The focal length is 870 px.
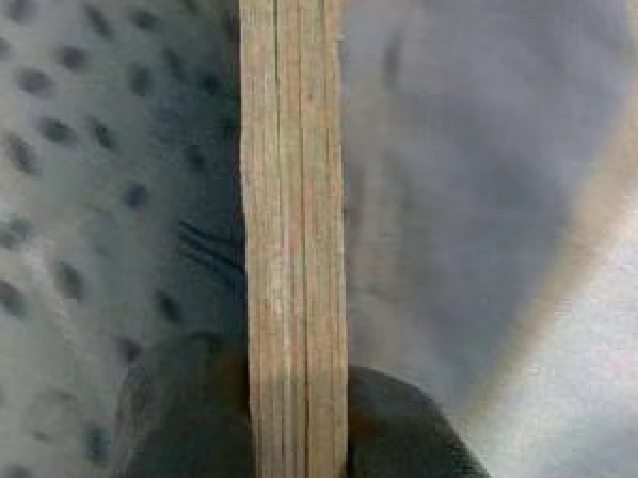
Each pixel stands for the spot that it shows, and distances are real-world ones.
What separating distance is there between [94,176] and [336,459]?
0.095 m

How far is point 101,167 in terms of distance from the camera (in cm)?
15.6

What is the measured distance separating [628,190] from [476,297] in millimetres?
38

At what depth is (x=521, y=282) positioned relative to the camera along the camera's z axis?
0.195m

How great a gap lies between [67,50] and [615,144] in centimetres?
11.5

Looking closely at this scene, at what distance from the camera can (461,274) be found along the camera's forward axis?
20.3 cm

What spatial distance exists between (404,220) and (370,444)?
5.64 inches

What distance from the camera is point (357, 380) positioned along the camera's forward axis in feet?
0.278

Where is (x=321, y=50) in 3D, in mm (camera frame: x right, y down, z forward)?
(0, -18, 86)

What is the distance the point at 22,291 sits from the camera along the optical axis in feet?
0.446

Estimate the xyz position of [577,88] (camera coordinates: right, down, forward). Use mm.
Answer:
(56, -32, 201)

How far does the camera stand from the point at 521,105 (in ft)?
0.681

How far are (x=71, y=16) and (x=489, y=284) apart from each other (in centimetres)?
10.5

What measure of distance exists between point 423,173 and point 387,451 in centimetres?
14.7

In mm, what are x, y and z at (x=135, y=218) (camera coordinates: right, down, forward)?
(-34, -4, 159)

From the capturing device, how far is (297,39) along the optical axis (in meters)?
0.087

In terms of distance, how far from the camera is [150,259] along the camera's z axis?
0.159m

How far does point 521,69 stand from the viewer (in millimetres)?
211
